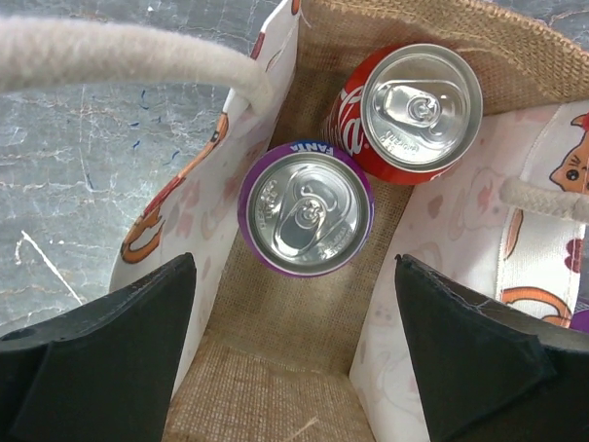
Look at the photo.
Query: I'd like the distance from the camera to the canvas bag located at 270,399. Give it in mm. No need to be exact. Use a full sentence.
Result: Along the camera's viewing axis, the canvas bag located at 270,399 is 206 mm out.
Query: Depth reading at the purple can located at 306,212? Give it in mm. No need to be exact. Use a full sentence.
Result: The image puts the purple can located at 306,212 at a depth of 166 mm.
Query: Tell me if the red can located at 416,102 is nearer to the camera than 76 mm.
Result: No.
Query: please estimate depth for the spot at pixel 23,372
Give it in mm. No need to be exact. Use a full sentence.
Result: The camera depth at the spot at pixel 23,372 is 56 mm.
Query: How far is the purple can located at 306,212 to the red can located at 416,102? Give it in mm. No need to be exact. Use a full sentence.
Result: Between the purple can located at 306,212 and the red can located at 416,102, the distance is 67 mm.
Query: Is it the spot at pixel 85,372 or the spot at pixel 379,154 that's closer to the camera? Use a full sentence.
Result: Of the spot at pixel 85,372 and the spot at pixel 379,154, nearest the camera position is the spot at pixel 85,372.
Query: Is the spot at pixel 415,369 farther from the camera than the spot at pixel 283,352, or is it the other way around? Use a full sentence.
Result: Of the spot at pixel 415,369 and the spot at pixel 283,352, the more distant from the viewpoint is the spot at pixel 283,352.
